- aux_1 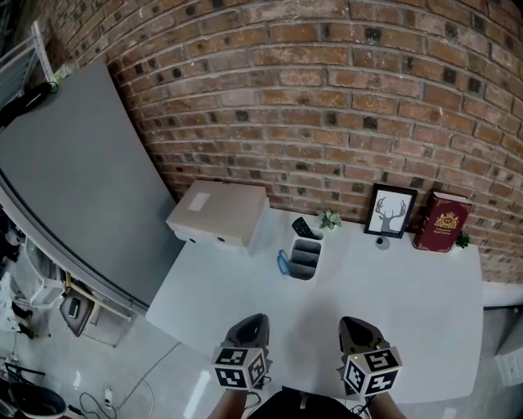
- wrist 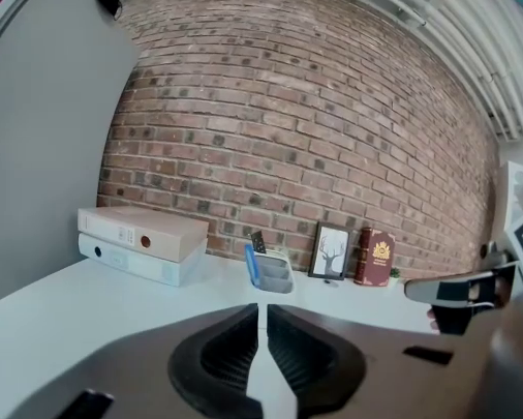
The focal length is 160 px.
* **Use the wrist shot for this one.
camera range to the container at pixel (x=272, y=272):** 32.9 cm
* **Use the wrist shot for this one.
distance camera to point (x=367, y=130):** 55.0 cm
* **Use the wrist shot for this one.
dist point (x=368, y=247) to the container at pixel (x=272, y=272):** 42.5 cm
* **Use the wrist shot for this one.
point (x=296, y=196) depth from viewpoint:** 54.9 cm
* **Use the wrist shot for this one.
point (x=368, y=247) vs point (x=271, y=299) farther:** point (x=368, y=247)
